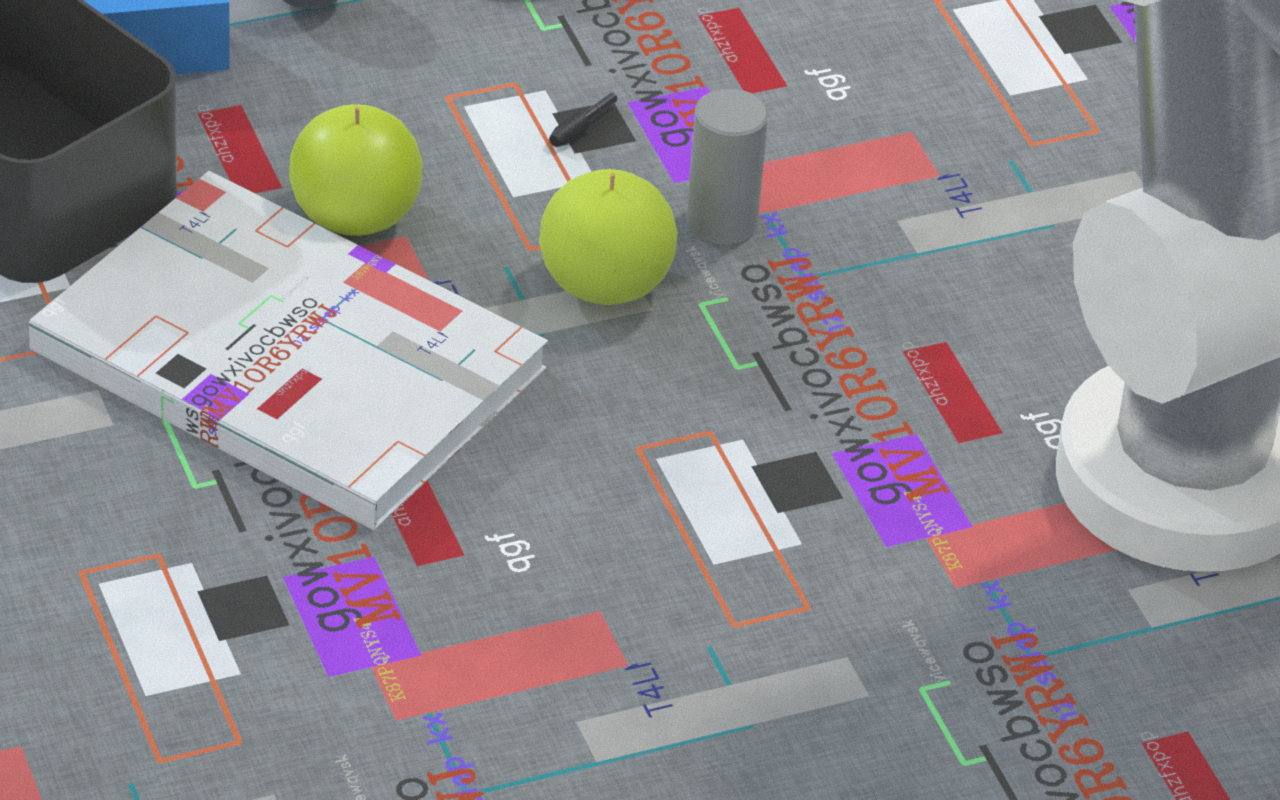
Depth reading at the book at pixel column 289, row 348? Its depth is about 2.64 metres.
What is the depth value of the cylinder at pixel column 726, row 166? 2.71 metres, roughly.
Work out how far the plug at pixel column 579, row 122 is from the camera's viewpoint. That's 2.81 metres.
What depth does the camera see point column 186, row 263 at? Estimated at 2.69 metres.
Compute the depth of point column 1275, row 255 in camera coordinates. About 2.48 metres.
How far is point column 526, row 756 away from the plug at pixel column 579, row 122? Around 0.49 metres, point to point.
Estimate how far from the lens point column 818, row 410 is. Close to 2.66 metres.
